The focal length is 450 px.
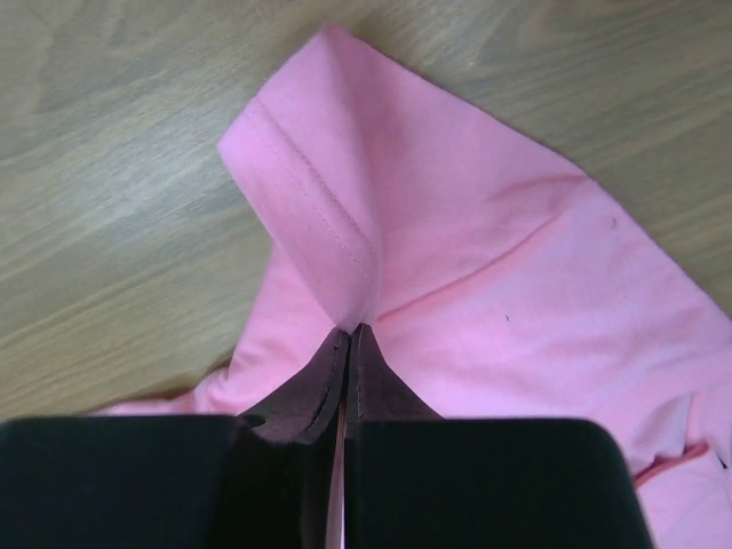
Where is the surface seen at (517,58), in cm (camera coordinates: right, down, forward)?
(5.3, -7.8, 16.0)

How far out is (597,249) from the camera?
0.617 ft

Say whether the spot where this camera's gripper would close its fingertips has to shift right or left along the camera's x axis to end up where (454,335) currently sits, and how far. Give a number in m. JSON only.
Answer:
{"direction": "right", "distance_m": 0.044}

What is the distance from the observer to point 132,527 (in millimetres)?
29

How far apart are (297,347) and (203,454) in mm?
175

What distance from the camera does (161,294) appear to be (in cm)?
20.3

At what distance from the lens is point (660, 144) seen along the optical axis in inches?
6.78

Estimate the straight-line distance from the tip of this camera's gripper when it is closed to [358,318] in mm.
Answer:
14

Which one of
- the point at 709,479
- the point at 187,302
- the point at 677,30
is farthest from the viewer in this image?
the point at 709,479

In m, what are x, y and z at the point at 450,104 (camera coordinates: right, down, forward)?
(0.030, -0.064, 0.167)

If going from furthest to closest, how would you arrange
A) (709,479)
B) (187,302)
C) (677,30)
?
(709,479), (187,302), (677,30)

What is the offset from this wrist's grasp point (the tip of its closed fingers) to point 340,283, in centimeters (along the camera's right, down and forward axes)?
(-0.5, -1.7, 2.4)

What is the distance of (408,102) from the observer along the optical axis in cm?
16.7

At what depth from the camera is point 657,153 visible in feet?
0.570

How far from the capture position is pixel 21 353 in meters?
0.218

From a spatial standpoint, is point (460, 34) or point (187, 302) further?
point (187, 302)

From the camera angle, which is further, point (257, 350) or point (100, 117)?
point (257, 350)

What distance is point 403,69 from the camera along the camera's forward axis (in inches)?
6.38

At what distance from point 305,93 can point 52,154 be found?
0.344 ft

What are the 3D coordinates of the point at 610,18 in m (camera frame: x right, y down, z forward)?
(0.084, -0.090, 0.155)

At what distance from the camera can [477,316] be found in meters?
0.200

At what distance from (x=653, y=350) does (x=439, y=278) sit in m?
0.107

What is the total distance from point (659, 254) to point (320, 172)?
0.147 metres

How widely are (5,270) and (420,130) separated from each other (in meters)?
0.190

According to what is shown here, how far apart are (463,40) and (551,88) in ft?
0.122

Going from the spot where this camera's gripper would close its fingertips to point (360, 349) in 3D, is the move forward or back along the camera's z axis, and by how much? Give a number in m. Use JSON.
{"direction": "back", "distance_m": 0.031}

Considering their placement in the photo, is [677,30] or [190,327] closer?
[677,30]
